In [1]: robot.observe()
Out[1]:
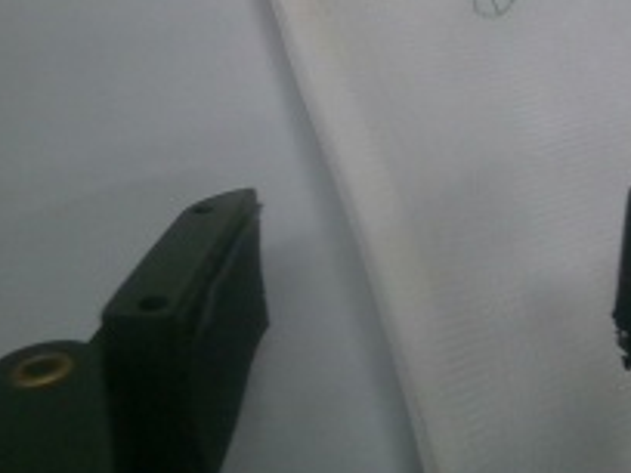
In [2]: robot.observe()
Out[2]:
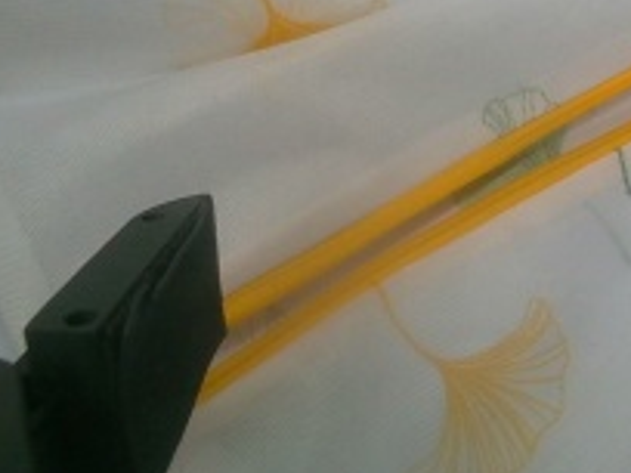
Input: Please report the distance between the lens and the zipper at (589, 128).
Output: 18.4 centimeters
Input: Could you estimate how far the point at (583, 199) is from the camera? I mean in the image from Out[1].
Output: 11.9 centimeters
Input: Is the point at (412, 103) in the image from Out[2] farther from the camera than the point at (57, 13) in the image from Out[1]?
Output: yes
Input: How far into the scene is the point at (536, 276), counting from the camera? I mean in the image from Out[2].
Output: 17.4 centimeters
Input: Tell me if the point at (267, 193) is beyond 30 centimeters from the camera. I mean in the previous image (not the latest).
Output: no
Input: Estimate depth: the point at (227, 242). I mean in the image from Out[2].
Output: 15.6 centimeters
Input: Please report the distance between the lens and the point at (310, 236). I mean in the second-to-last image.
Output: 11.9 centimeters
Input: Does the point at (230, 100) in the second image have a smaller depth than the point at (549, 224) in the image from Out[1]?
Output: no
